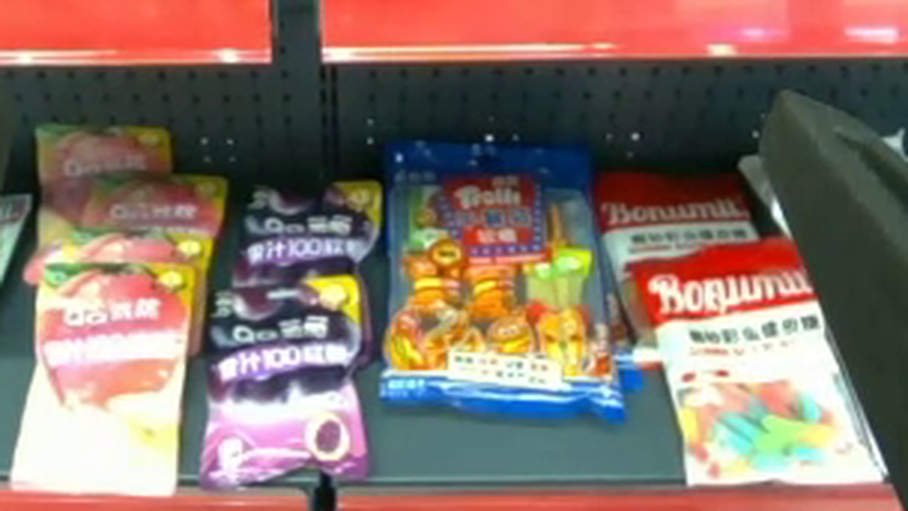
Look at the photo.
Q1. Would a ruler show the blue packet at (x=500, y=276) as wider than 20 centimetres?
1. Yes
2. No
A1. 2.

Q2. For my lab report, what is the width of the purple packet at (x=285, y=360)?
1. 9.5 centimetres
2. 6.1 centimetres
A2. 1.

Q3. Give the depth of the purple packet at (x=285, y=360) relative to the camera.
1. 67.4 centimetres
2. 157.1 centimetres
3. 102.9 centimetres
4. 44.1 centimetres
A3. 1.

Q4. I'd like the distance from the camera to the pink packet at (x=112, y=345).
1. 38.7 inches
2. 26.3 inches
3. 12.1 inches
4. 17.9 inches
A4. 2.

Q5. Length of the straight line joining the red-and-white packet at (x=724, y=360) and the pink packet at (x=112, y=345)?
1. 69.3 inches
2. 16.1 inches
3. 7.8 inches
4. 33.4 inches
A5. 2.

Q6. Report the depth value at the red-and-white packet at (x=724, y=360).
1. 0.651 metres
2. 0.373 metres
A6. 1.

